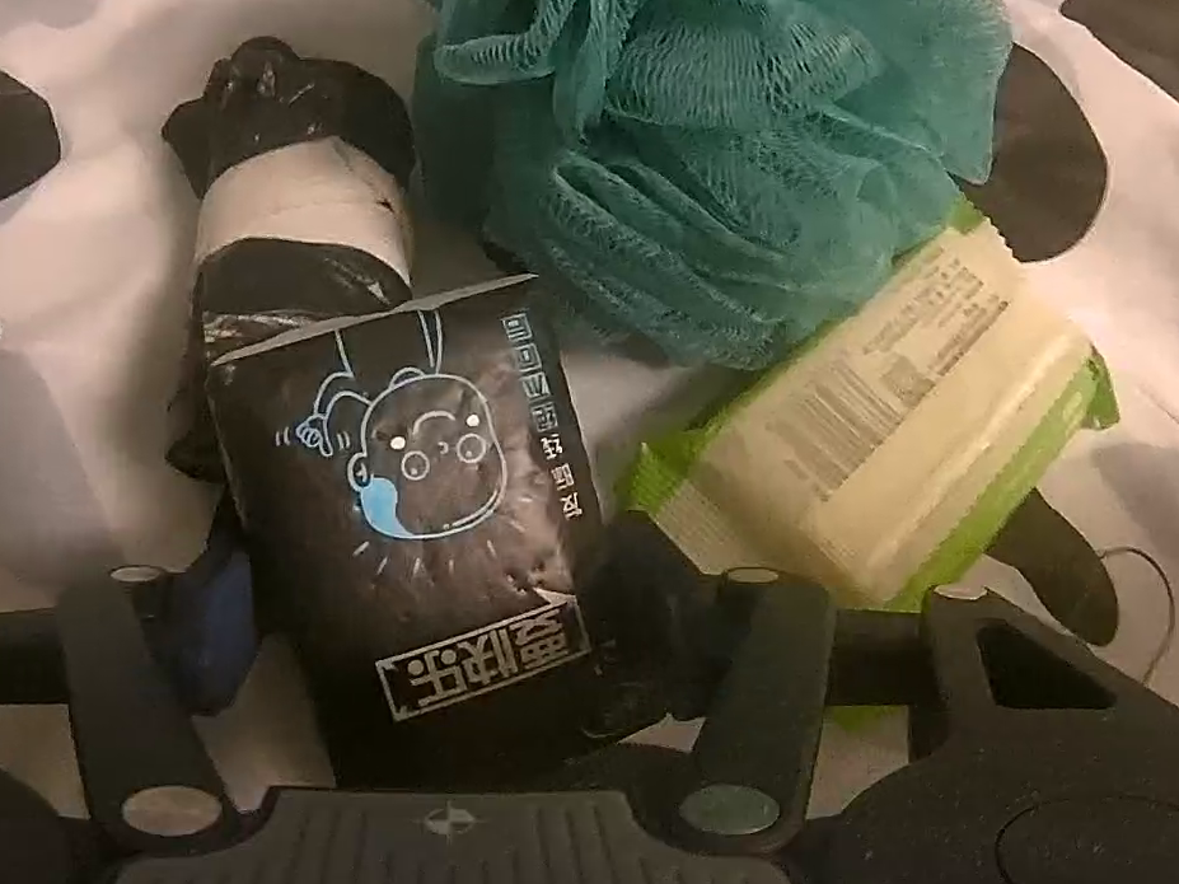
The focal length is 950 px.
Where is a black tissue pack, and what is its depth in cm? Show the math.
Pixel: (408, 467)
Edge pixels: (264, 596), (597, 499)
Size in the image = sqrt((597 - 264)^2 + (596 - 499)^2) = 347 px
True size: about 4.8 cm
Depth = focal length * true size / size in the image = 950 * 4.8 / 347 = 13.1 cm
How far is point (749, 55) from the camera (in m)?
0.122
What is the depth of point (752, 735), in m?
0.070
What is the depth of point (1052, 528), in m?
0.156
